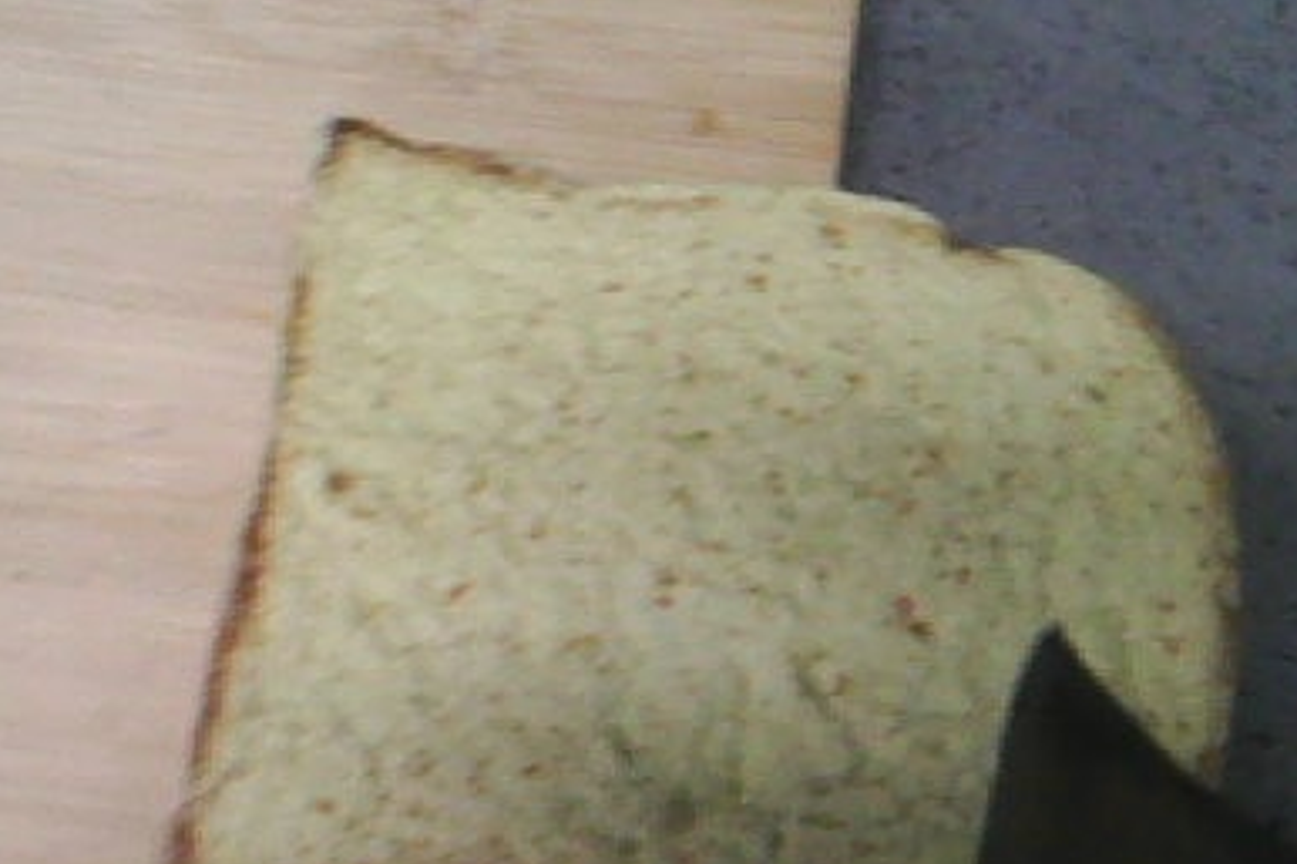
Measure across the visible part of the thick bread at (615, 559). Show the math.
Actual span ≈ 14.1 cm
Edges: (260, 509), (1231, 646)
Apparent span = √((1231 − 260)² + (646 − 509)²) = 981 px
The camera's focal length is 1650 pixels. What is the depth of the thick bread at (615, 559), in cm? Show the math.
Depth = focal length × actual span / apparent span = 1650 × 14.1 / 981 = 23.7 cm
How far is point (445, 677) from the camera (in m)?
0.24
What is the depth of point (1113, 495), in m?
0.24
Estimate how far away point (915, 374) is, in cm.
24.8
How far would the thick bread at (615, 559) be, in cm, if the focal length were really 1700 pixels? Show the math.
Depth = focal length × actual span / apparent span = 1700 × 14.1 / 981 = 24.4 cm
